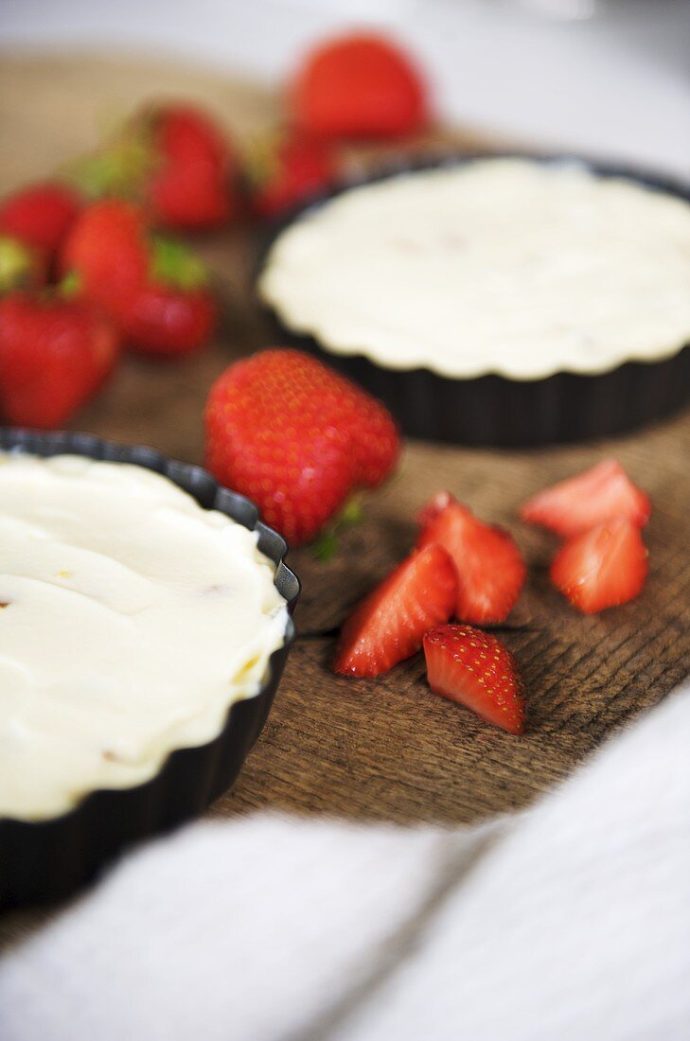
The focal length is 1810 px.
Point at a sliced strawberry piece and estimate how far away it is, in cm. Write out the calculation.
Location: (398, 614)
Endpoints: (345, 672), (450, 558)
Span in the image = √((450 - 345)² + (672 - 558)²) = 155 px
Real span ≈ 2.9 cm
Distance = focal length × real span / span in the image = 1810 × 2.9 / 155 = 33.9 cm
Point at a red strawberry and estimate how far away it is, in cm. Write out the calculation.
Location: (296, 438)
Endpoints: (211, 388), (378, 482)
Span in the image = √((378 - 211)² + (482 - 388)²) = 192 px
Real span ≈ 3.9 cm
Distance = focal length × real span / span in the image = 1810 × 3.9 / 192 = 36.8 cm
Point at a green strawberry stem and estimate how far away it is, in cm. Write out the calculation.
Location: (336, 528)
Endpoints: (314, 559), (362, 497)
Span in the image = √((362 - 314)² + (559 - 497)²) = 78 px
Real span ≈ 1.6 cm
Distance = focal length × real span / span in the image = 1810 × 1.6 / 78 = 37.1 cm
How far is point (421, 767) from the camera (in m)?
0.33
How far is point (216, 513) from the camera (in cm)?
35.0
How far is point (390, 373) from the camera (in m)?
0.40
